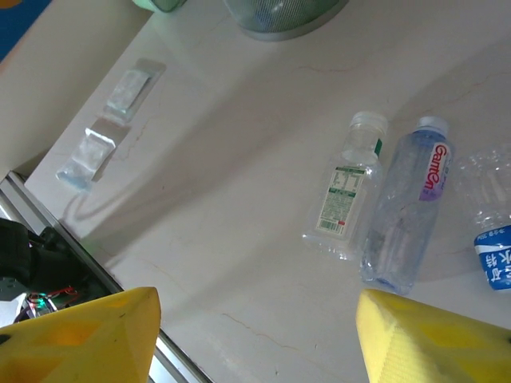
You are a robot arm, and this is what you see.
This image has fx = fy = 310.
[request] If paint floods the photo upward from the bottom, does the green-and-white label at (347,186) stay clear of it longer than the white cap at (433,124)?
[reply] no
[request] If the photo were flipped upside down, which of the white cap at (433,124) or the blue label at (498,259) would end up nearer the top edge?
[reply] the blue label
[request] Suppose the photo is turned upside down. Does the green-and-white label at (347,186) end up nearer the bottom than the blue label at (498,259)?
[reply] yes
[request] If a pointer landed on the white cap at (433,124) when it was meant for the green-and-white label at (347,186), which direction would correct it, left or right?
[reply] left
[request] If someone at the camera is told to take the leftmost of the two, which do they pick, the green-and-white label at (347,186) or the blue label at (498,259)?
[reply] the green-and-white label
